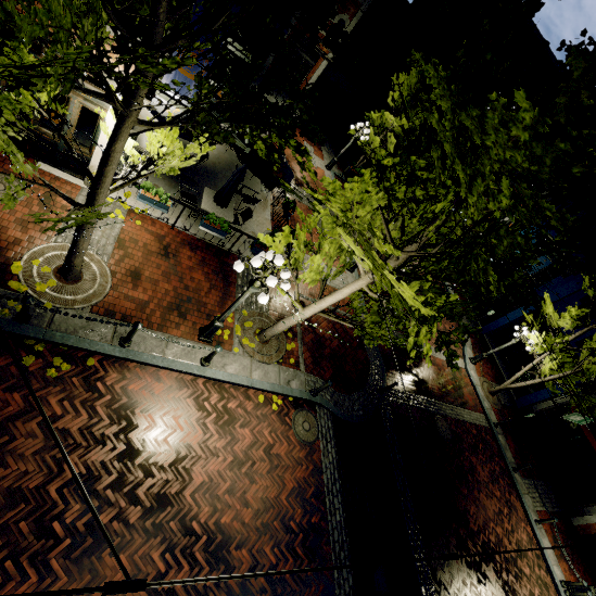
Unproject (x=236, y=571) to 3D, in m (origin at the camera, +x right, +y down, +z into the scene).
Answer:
(-1.27, 5.58, 7.35)

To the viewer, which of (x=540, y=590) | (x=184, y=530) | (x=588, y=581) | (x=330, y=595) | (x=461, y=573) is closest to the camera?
(x=184, y=530)

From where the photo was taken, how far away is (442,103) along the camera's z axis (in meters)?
4.63

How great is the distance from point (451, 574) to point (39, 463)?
38.2 ft

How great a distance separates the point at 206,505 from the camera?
7.64 m

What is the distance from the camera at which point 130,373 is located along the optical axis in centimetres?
807

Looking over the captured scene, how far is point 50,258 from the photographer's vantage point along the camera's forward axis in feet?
26.6

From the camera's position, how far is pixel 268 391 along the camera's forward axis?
10.1 metres

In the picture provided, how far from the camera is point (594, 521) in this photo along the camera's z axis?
16.6 meters

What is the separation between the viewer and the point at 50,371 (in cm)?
710

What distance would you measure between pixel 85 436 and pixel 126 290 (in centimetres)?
356

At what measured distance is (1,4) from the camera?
6.49 meters

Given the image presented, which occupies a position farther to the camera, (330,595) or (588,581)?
(588,581)

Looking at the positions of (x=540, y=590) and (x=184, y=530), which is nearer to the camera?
(x=184, y=530)

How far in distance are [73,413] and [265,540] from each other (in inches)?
196

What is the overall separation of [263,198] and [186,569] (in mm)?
12938

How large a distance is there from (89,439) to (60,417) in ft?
2.28

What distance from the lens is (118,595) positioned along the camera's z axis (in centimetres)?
608

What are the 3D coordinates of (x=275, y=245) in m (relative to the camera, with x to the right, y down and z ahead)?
(-0.56, -1.29, 8.35)

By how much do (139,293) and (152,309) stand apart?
21.8 inches

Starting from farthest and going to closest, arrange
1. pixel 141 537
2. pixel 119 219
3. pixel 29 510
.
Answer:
pixel 119 219 → pixel 141 537 → pixel 29 510

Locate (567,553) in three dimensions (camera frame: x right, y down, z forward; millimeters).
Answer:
(11616, 10958, 15430)

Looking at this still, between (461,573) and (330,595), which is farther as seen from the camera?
(461,573)
